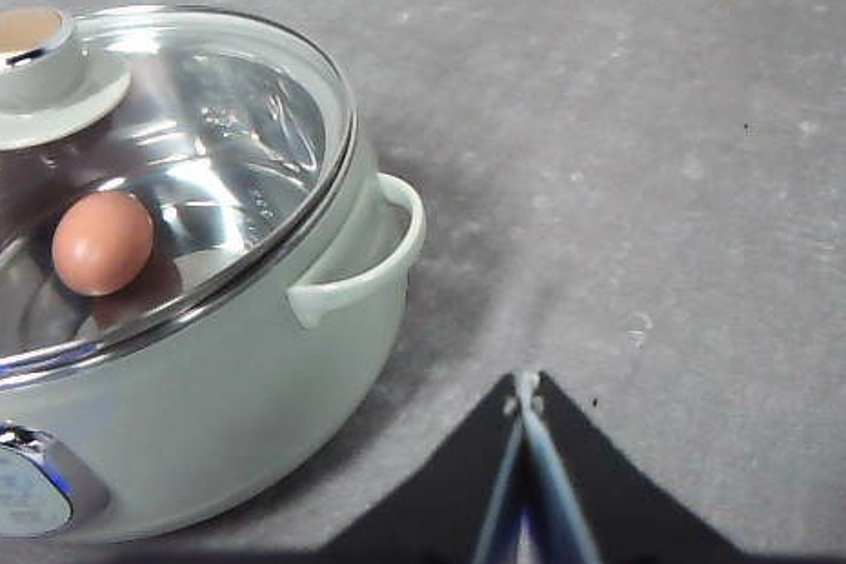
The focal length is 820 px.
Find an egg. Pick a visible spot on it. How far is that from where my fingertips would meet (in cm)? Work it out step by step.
Where the fingertips would meet: at (525, 393), depth ≈ 13.4 cm
Egg: at (104, 244), depth ≈ 38.8 cm
Forward = object depth - fingertip depth = 38.8 - 13.4 = 25.4 cm
Right of the fingertips ≈ -19.8 cm
Down from the fingertips ≈ -2.2 cm
Straight-line distance = √(forward² + right² + down²) = √(25.4² + (-19.8)² + (-2.2)²) = 32.3 cm
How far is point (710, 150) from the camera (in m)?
0.530
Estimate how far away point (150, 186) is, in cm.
44.3
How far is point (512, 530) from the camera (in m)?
0.113
